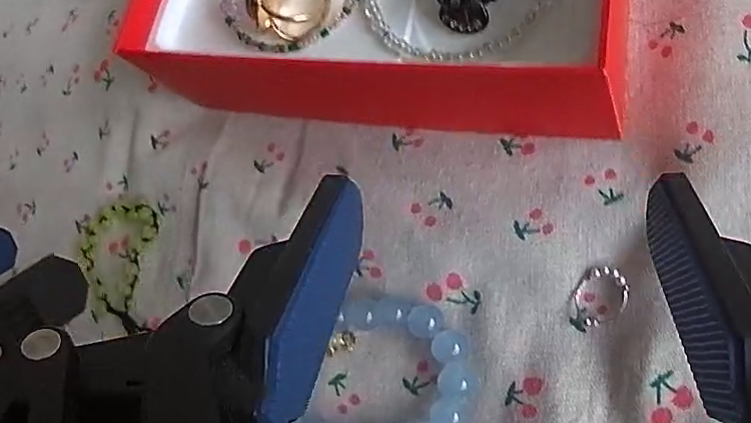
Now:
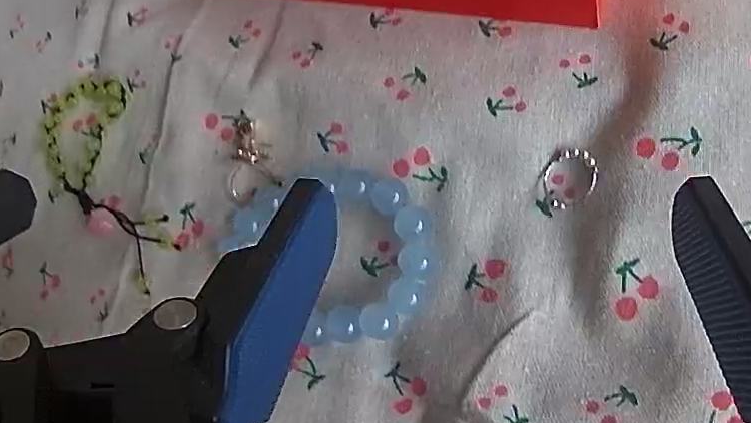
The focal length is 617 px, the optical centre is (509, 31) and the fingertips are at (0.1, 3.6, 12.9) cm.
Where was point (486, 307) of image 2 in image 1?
[526, 422]
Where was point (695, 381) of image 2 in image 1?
out of view
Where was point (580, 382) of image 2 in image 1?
out of view
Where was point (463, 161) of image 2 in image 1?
[495, 284]
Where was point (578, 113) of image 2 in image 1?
[606, 231]
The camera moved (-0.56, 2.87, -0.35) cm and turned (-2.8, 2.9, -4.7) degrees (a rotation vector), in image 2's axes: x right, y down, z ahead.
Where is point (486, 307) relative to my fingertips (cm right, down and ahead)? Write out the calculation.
Same point in image 1: (526, 422)
Lens distortion: too large to triangulate
Depth by eye ≈ 16.6 cm
Right of the camera ≈ -0.7 cm
Down from the camera ≈ 8.0 cm
From the fingertips = (right, down, depth) - fingertips = (-0.7, 8.0, 16.6) - (0.1, 3.6, 12.9) = (-0.8, 4.4, 3.7) cm
Between the fingers? no
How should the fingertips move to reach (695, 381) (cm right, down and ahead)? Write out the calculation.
Same point in image 1: out of view, so can't triangulate
Depth by eye ≈ 14.1 cm
Right of the camera ≈ 5.0 cm
Down from the camera ≈ 9.4 cm
From the fingertips = (right, down, depth) - fingertips = (5.0, 9.4, 14.1) - (0.1, 3.6, 12.9) = (4.9, 5.8, 1.2) cm
Between the fingers? no
